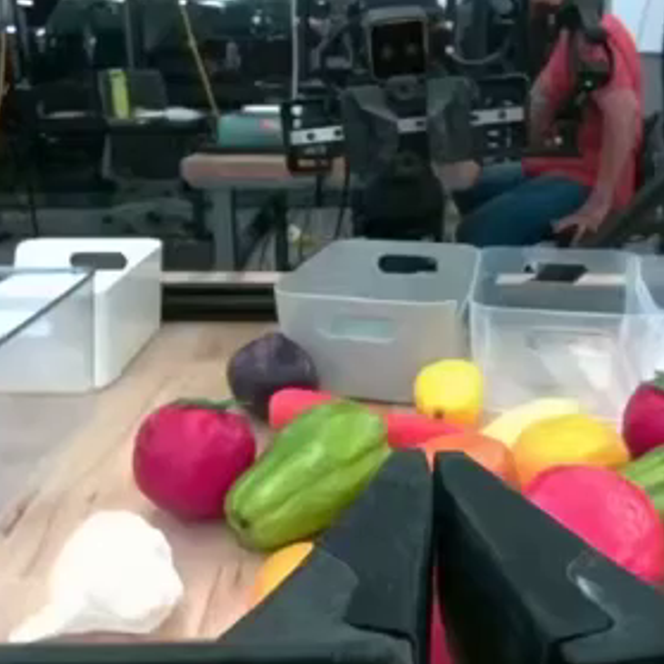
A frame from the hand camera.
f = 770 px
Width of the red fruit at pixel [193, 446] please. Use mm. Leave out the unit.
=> 58
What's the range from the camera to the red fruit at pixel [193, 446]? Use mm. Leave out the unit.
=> 407
